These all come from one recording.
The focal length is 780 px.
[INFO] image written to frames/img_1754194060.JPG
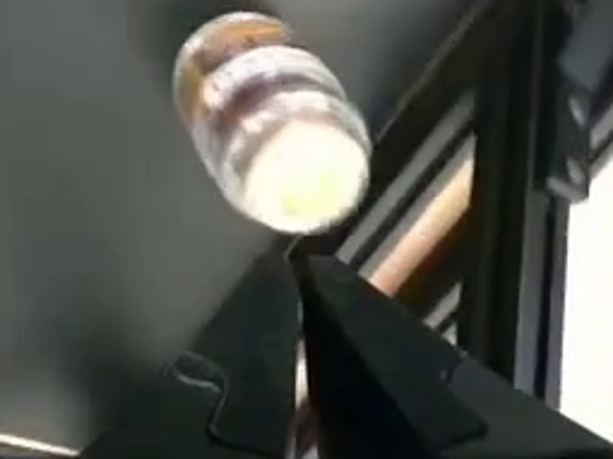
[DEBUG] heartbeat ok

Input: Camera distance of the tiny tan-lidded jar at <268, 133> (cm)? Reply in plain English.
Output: Depth: 18.7 centimeters.
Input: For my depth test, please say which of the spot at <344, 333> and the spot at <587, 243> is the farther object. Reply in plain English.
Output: The spot at <587, 243> is deeper.
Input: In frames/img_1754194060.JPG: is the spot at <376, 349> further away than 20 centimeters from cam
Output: no
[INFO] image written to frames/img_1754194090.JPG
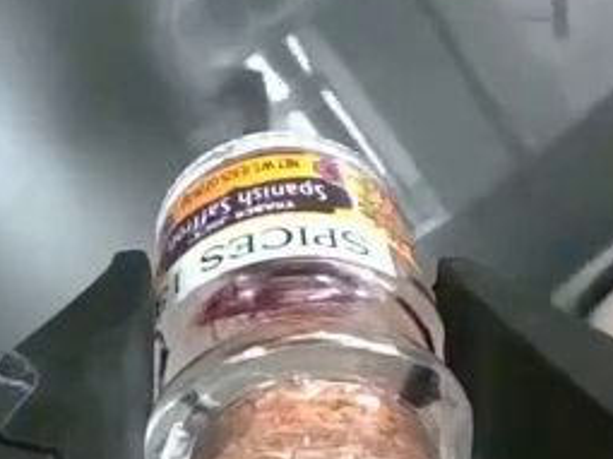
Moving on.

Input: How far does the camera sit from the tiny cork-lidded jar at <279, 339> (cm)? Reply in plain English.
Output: It's 8.8 centimeters away.
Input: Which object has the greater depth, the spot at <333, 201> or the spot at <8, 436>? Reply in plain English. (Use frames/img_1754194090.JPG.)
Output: The spot at <333, 201> sits farther back.
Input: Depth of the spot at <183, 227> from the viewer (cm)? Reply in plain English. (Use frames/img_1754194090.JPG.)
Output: About 11.0 centimeters.
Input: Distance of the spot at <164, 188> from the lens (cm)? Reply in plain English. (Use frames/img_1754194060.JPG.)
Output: 26.0 centimeters from the camera.
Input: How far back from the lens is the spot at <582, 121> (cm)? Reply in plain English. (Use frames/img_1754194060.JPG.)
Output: It's 23.4 centimeters away.
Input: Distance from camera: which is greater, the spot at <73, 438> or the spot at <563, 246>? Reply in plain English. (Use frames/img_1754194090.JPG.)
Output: The spot at <563, 246> sits farther back.
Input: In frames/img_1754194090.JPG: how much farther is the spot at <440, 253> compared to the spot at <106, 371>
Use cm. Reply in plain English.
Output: Roughly 27.6 centimeters farther from the camera.
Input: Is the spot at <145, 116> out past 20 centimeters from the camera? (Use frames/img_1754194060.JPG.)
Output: yes
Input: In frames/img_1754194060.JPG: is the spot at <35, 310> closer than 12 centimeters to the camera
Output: no
